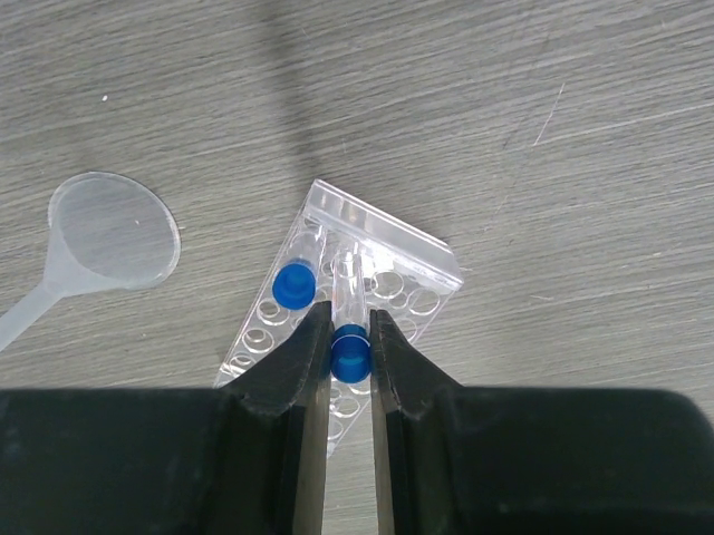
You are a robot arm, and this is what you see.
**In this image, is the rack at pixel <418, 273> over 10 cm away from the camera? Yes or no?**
yes

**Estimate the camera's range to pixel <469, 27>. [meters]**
I'd estimate 0.173 m.

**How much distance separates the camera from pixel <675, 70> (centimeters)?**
Pixel <675, 70> sits about 18.0 cm away.

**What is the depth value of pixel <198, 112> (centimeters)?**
Approximately 18.9 cm.

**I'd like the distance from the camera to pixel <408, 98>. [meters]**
About 0.186 m from the camera.

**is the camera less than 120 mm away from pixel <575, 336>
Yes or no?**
no

